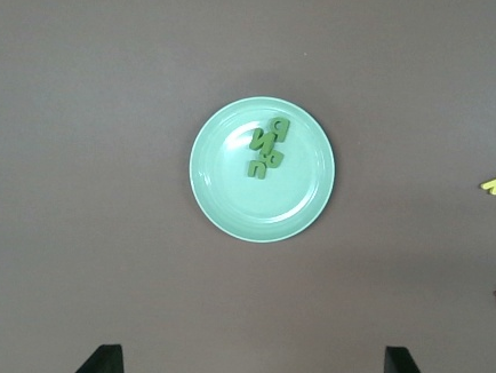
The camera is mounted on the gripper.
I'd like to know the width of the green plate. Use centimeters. About 19.9 cm.
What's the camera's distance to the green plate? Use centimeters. That's 63.9 cm.
